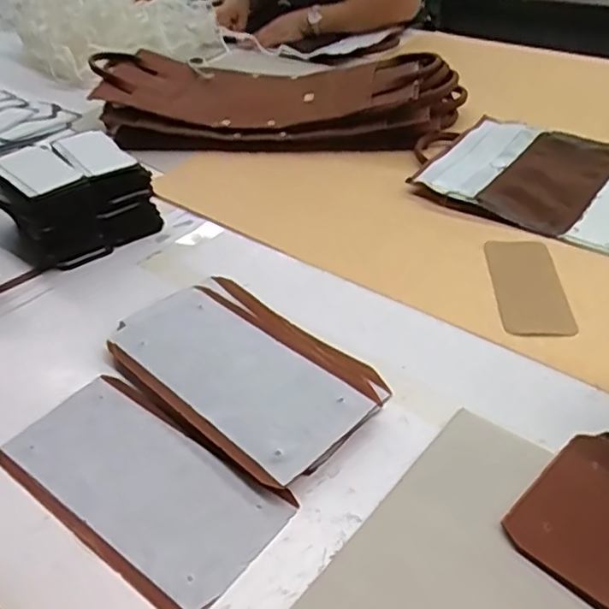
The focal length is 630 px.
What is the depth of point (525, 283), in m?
0.69
